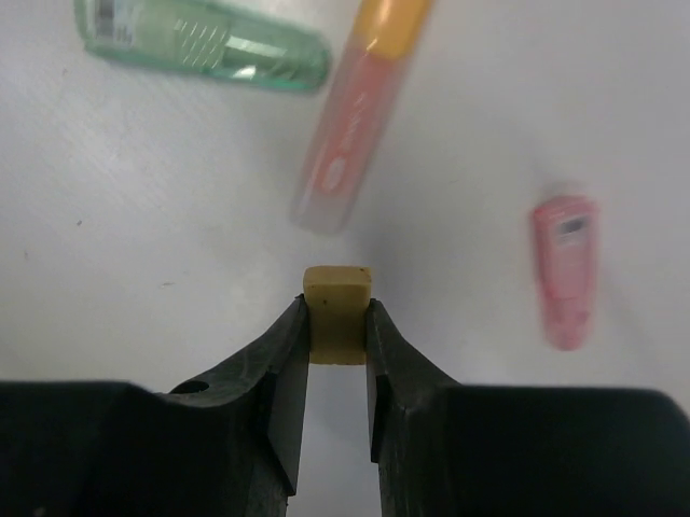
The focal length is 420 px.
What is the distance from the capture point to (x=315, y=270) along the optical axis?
14.0 centimetres

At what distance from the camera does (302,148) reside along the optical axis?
0.175m

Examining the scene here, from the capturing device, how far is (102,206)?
174 mm

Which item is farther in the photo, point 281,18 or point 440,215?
point 440,215

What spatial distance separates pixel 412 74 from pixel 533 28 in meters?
0.051

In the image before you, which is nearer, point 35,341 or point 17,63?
point 17,63

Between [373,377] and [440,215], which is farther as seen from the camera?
[440,215]

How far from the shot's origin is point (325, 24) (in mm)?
157

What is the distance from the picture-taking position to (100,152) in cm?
16.6

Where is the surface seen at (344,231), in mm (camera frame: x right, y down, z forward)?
(-5, -11, 192)

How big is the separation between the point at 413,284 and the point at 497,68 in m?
0.102

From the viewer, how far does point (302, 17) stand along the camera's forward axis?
0.510 ft

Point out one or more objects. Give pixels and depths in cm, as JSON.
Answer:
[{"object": "translucent green marker", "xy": [206, 44], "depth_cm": 14.6}, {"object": "small tan rubber eraser block", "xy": [336, 282], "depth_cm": 13.3}, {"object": "white table", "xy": [120, 238], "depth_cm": 18.1}, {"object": "yellow-orange cap", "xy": [390, 24], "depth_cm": 14.7}]

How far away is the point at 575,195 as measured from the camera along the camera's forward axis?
7.80 inches

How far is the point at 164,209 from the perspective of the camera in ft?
0.584

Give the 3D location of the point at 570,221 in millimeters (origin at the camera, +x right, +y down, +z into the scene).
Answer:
(98, -15, 190)

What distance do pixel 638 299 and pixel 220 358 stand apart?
0.224 m

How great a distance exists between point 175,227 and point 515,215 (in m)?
0.154
